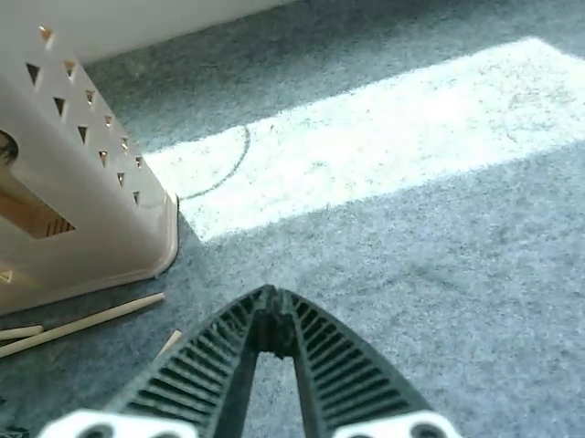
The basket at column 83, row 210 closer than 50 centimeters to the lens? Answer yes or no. Yes
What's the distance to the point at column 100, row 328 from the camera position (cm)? 23.5 centimeters
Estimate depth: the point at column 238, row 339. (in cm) 10.3 centimeters
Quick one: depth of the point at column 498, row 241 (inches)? 8.9 inches
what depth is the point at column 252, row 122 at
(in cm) 31.4 centimeters
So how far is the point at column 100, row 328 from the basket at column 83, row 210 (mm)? 79 millimeters
